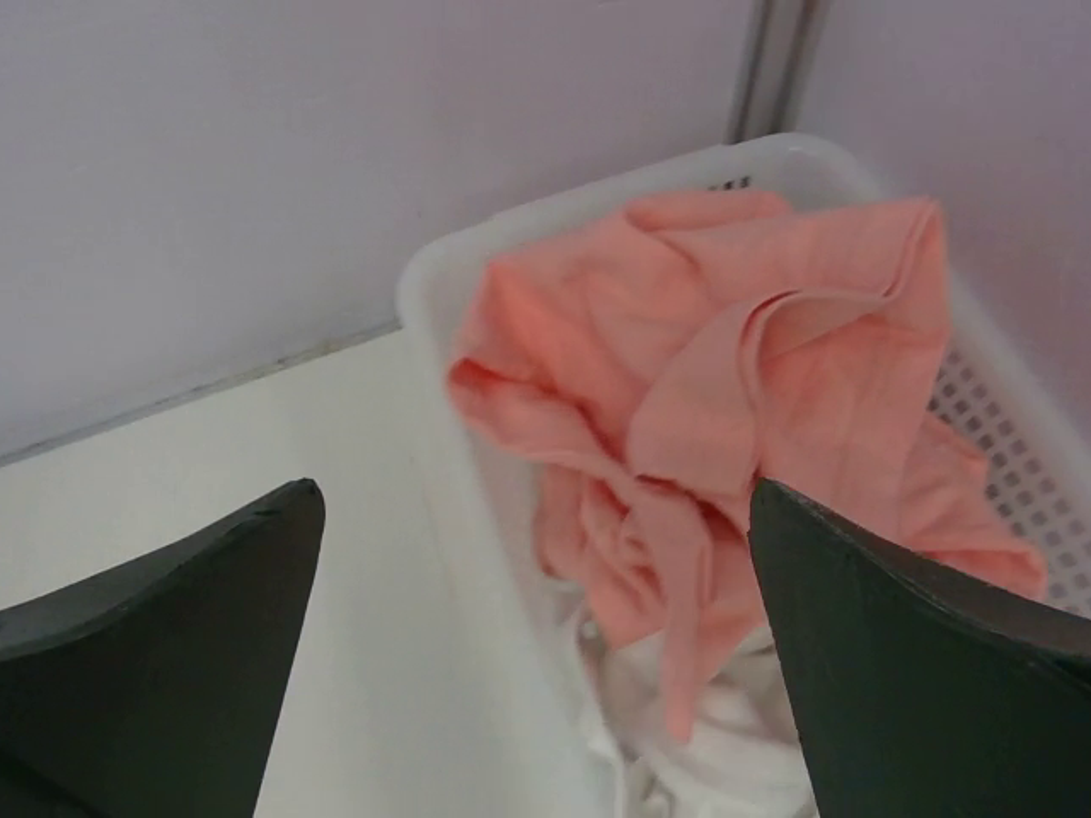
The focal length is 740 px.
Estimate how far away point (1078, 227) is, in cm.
28.8
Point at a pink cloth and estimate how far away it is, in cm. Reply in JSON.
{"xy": [701, 341], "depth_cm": 29.9}
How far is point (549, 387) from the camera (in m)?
0.389
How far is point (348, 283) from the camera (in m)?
0.465
